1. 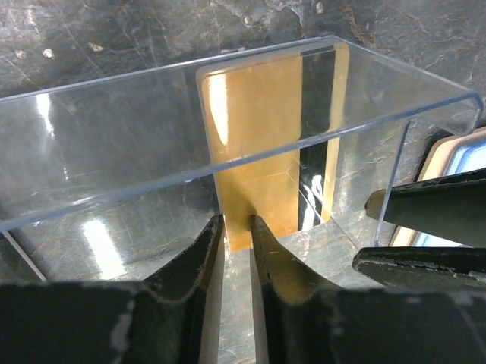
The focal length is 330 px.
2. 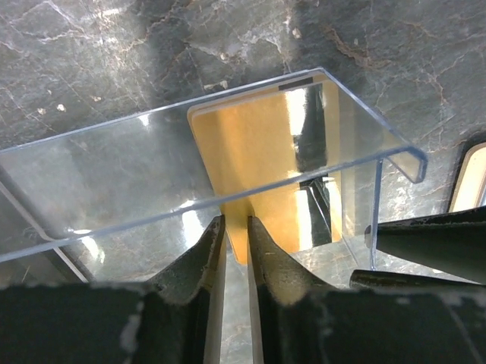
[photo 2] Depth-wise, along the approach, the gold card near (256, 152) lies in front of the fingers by 0.6 in.
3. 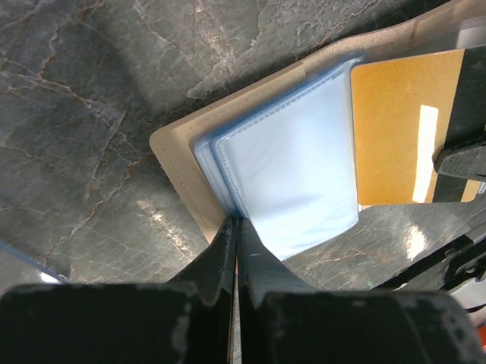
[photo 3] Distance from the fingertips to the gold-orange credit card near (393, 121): 3.1 in.
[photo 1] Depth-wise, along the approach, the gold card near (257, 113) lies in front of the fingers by 0.6 in.
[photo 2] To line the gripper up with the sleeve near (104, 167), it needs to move 2.2 in left.
